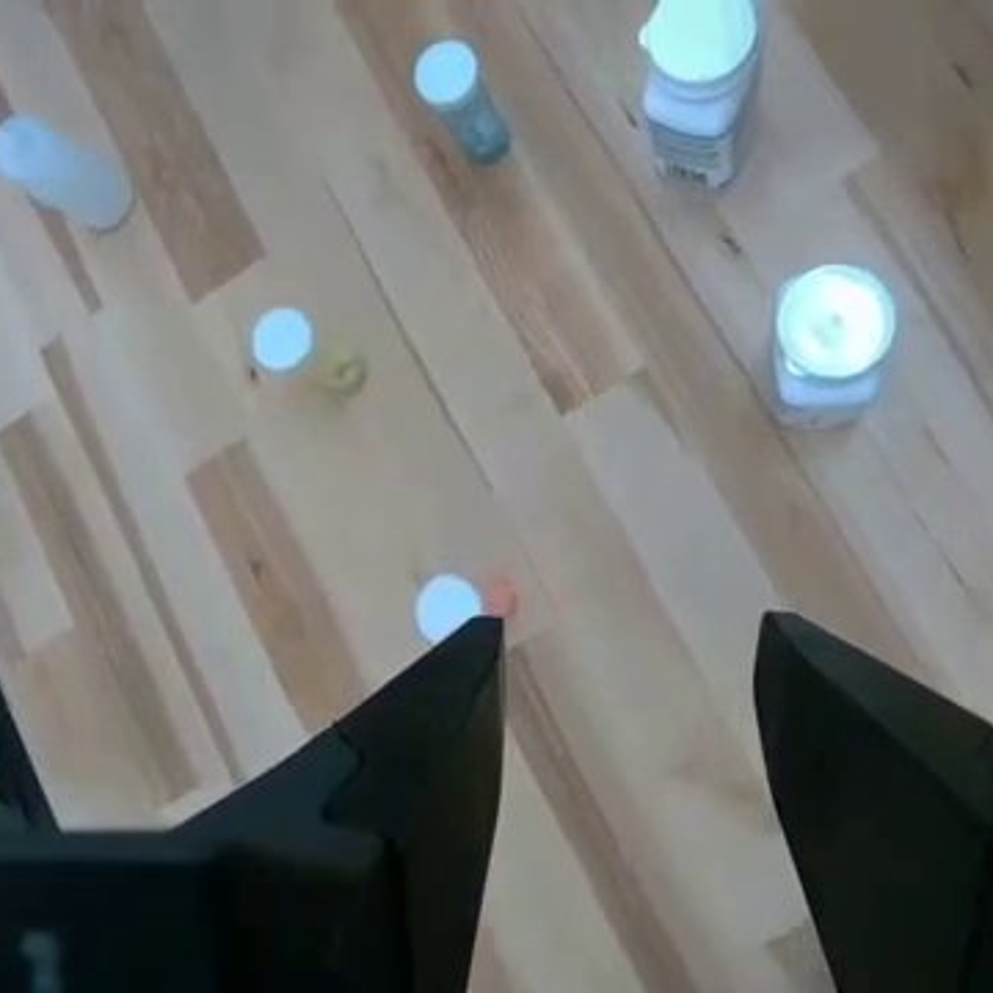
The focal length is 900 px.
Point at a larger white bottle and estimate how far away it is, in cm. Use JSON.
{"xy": [713, 51], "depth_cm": 31.4}
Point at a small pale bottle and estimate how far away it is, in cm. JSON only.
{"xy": [834, 304], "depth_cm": 30.0}
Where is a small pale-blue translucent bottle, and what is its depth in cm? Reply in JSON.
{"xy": [448, 81], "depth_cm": 35.9}
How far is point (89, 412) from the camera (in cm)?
45.7
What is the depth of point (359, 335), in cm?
42.8
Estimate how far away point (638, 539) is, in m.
0.394
